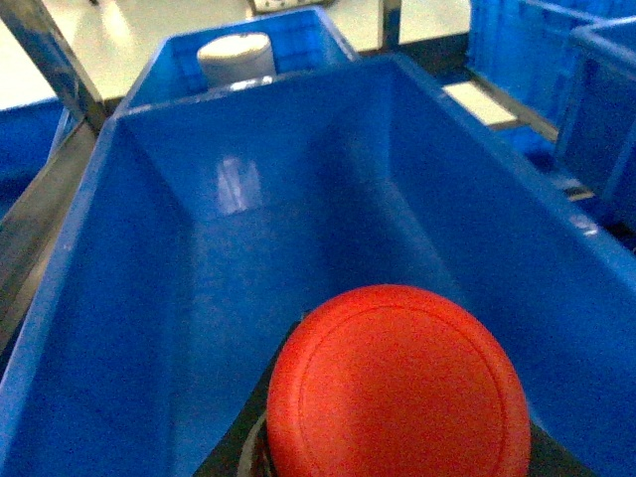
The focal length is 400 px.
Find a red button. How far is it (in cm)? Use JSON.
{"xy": [397, 382], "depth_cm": 6.2}
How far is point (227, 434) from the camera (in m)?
0.066
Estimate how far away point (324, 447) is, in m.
0.058
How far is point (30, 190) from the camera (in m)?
0.646
